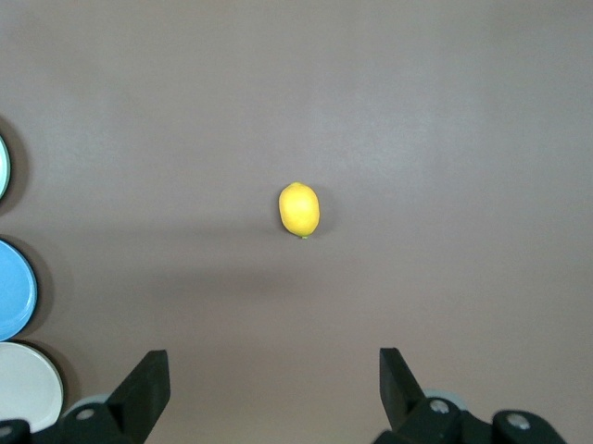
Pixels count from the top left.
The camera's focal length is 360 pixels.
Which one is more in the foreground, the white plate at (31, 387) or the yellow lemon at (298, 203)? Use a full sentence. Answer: Between the yellow lemon at (298, 203) and the white plate at (31, 387), the nearer to the camera turns out to be the yellow lemon.
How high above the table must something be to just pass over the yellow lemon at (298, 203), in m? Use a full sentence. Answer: Measured up from the table, the highest point of the yellow lemon at (298, 203) is at 0.052 meters.
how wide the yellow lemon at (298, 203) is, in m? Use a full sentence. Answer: The breadth of the yellow lemon at (298, 203) is about 0.060 meters.
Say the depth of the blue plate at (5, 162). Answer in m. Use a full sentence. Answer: The z-distance from the camera to the blue plate at (5, 162) is 0.601 meters.
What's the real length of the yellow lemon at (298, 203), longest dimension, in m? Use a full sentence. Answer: Taking its longest dimension, the yellow lemon at (298, 203) measures about 0.085 meters.
